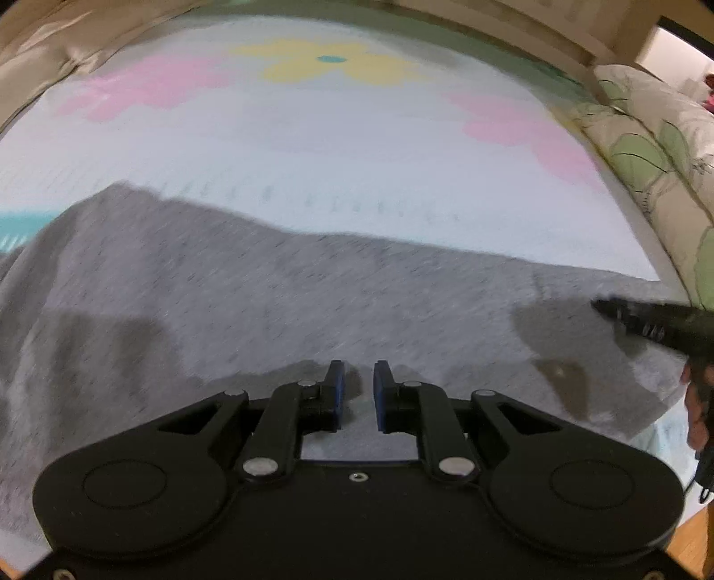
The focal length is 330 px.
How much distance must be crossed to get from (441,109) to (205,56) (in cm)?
37.1

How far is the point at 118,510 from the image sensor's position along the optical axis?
3.8 centimetres

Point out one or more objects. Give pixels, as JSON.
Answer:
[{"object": "floral pillow", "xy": [657, 151]}]

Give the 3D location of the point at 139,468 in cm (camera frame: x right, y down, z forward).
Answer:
(-4.6, 3.6, 5.0)

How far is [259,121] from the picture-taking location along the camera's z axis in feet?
0.977

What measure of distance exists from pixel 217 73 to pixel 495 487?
1.637ft

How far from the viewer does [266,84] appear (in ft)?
1.108

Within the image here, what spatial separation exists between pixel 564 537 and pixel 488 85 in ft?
2.036

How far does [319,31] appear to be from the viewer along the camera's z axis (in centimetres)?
47.6

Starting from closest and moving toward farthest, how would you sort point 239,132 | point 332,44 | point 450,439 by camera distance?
point 450,439, point 239,132, point 332,44

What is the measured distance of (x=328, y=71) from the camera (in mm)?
382

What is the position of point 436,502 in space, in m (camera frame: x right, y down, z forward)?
(0.013, 0.036, 0.048)

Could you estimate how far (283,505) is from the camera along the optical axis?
47 millimetres

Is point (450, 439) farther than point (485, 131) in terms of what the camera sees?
No

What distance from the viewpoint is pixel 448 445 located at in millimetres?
67

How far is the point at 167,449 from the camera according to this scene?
0.190ft

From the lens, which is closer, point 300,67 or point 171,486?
point 171,486

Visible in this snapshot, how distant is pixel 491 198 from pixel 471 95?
0.259 metres
